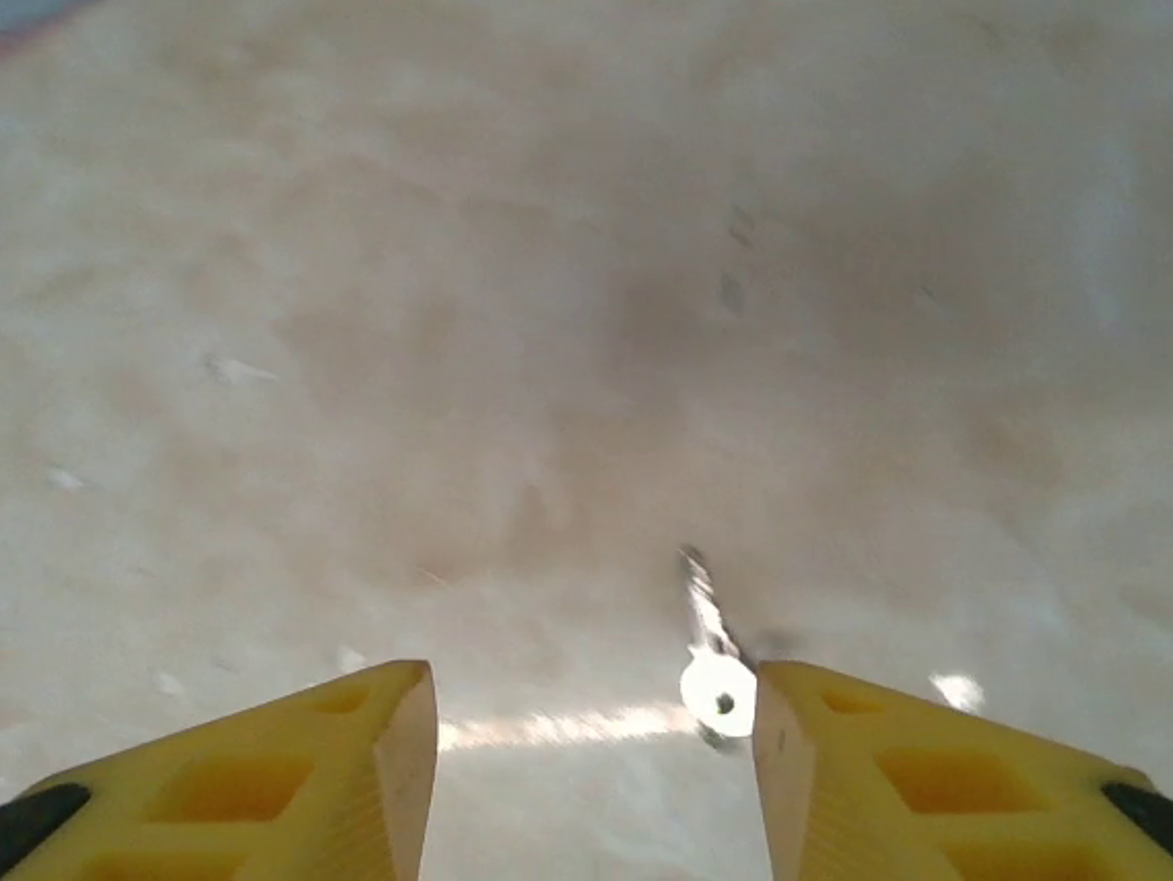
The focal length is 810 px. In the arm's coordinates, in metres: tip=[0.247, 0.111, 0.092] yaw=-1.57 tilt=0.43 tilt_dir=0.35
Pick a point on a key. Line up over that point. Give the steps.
Key: pixel (706, 630)
Going straight down, the gripper lands at: (651, 537)
Offset right in the image: about 0.012 m
Offset up in the image: about -0.020 m
Image right, in the arm's axes = (cos(yaw), sin(yaw)) = (cos(-1.57), sin(-1.57)) = (0.001, -1.000)
Image up, in the arm's axes = (-sin(yaw), cos(yaw)) = (1.000, 0.001)
Move = offset right * image right + offset up * image up = 0.012 * (0.001, -1.000) + (-0.020) * (1.000, 0.001) = (-0.020, -0.012) m
Target = tip + move = (0.247, 0.111) + (-0.020, -0.012) = (0.227, 0.099) m
Distance to move = sqrt((-0.020)^2 + (-0.012)^2) = 0.023 m
Already lined up (within 0.02 m)? 0.023 >= 0.02, so no
